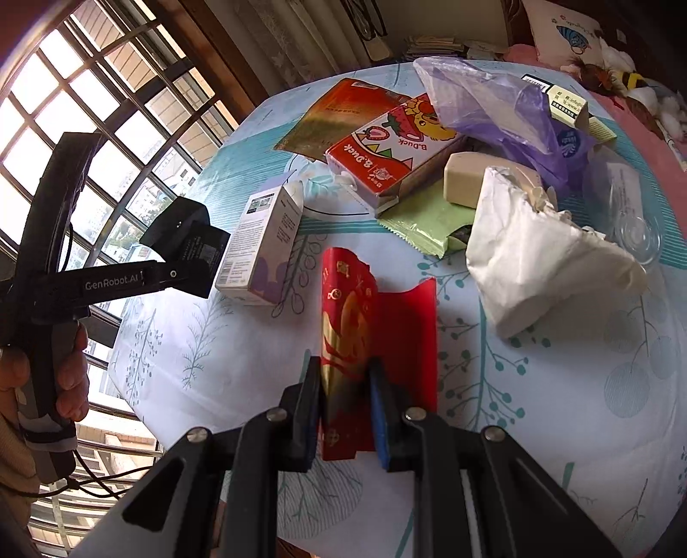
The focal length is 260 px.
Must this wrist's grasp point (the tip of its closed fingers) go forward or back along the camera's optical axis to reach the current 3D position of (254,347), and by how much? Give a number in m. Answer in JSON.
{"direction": "forward", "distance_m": 0.045}

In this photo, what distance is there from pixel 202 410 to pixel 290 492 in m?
0.095

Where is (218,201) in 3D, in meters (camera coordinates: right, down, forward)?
(-0.163, -0.122, 0.295)

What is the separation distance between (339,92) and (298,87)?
13.13 inches

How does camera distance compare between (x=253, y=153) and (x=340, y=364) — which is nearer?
(x=340, y=364)

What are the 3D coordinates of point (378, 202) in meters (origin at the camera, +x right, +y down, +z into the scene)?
(0.021, -0.058, 0.157)

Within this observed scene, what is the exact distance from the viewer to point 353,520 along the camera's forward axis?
0.103 meters

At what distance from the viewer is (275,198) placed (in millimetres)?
178

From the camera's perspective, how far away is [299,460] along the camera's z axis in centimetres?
6.5

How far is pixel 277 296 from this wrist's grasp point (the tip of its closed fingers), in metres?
0.079

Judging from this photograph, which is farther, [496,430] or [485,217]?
[485,217]

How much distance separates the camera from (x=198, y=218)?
189 millimetres

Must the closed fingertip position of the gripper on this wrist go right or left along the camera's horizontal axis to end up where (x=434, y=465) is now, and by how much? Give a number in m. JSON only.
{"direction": "right", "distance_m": 0.023}

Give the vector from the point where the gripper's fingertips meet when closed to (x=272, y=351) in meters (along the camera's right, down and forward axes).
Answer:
(-0.049, 0.001, 0.038)

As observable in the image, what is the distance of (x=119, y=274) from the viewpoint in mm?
95

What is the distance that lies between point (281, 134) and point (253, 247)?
0.254 m

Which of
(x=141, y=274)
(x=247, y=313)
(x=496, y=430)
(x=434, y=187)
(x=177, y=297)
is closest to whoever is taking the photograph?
(x=496, y=430)

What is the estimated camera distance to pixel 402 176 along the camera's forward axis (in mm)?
147

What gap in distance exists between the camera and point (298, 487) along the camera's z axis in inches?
4.78

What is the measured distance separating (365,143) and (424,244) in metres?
0.079

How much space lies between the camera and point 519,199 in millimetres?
78

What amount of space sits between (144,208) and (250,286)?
0.584m

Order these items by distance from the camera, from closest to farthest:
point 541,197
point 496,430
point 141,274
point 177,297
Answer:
1. point 496,430
2. point 541,197
3. point 141,274
4. point 177,297

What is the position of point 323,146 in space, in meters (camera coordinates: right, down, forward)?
(-0.018, -0.124, 0.194)

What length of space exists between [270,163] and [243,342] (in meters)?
0.223

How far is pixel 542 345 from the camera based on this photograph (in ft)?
0.357

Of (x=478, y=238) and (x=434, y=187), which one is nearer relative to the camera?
(x=478, y=238)
